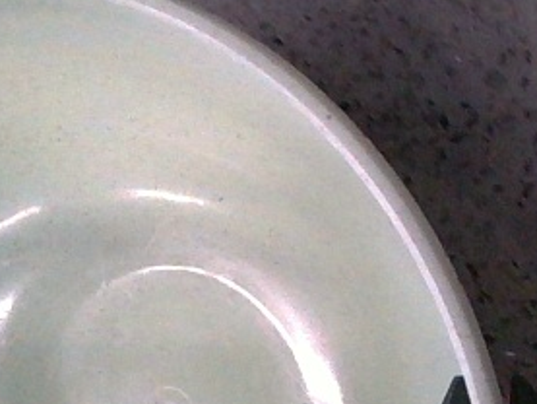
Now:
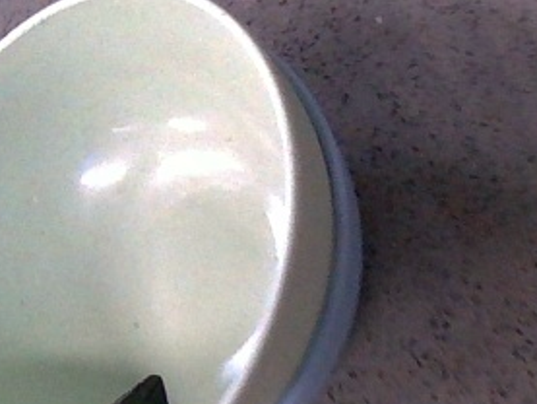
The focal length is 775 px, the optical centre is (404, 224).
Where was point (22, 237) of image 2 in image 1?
out of view
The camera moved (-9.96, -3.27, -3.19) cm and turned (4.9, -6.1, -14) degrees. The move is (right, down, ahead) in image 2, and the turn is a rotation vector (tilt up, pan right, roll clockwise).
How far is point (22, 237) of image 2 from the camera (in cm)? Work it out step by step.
Match in image 1: out of view, so can't triangulate
Depth ~ 23.8 cm
